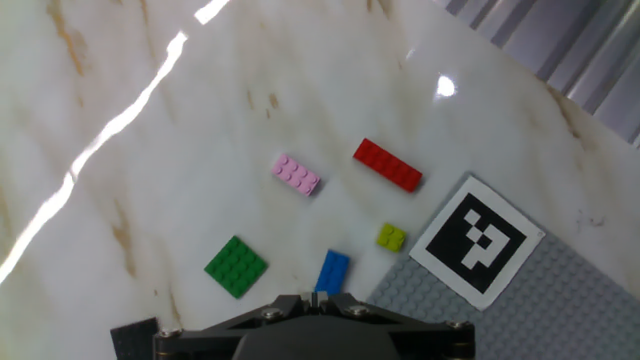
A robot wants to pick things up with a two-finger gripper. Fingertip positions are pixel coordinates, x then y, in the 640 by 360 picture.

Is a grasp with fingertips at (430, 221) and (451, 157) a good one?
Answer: No

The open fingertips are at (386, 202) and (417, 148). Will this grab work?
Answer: Yes

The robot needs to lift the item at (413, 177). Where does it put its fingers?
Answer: [[372, 188], [400, 143]]

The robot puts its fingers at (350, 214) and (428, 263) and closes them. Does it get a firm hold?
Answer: Yes

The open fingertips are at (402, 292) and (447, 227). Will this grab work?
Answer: No

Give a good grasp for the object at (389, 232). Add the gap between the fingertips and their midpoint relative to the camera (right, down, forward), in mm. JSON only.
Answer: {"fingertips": [[365, 225], [415, 248]], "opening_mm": 39, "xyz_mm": [47, 43, 318]}

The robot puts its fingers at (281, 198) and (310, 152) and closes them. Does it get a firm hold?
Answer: Yes

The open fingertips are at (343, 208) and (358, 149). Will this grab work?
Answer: No

